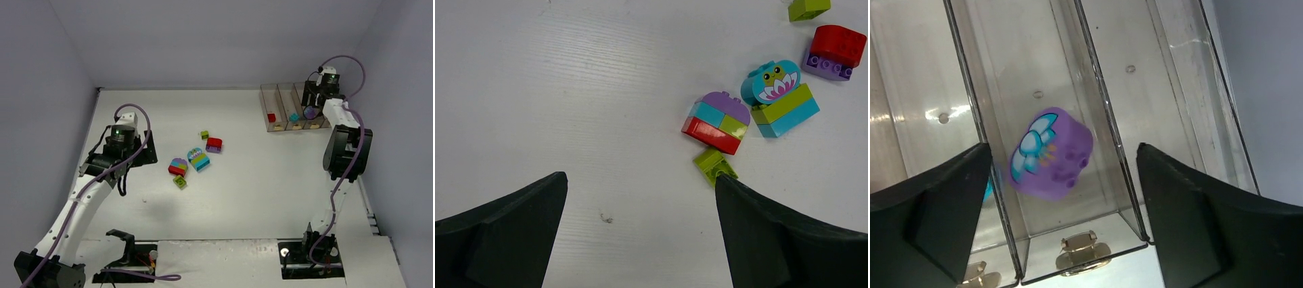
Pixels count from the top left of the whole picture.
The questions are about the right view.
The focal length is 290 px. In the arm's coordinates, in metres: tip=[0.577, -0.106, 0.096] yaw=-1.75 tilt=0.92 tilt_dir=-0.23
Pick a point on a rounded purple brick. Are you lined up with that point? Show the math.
Rounded purple brick: at (1051, 155)
Where the gripper would land if lowered straight down: (1058, 144)
Gap right in the image ≈ -0.005 m
Gap up in the image ≈ -0.008 m
Image right, in the arm's axes = (cos(yaw), sin(yaw)) = (cos(-1.75), sin(-1.75)) = (-0.178, -0.984)
Image up, in the arm's axes = (-sin(yaw), cos(yaw)) = (0.984, -0.178)
Move = gap right · image right + gap up · image up = -0.005 · (-0.178, -0.984) + (-0.008) · (0.984, -0.178) = (-0.007, 0.006) m
New position = tip + move = (0.577, -0.106) + (-0.007, 0.006) = (0.570, -0.100) m
Distance to move = √((-0.007)² + 0.006²) = 0.009 m
Lined up (within 0.02 m)? 0.009 < 0.02, so yes
